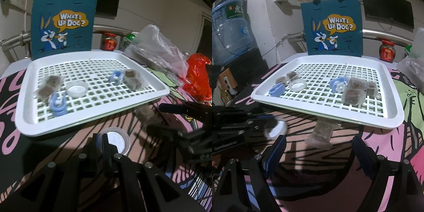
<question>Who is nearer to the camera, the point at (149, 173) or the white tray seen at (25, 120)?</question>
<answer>The point at (149, 173).</answer>
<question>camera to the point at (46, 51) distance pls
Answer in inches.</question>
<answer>Around 12.1 inches.</answer>
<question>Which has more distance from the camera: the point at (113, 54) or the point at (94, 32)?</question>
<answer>The point at (94, 32).</answer>
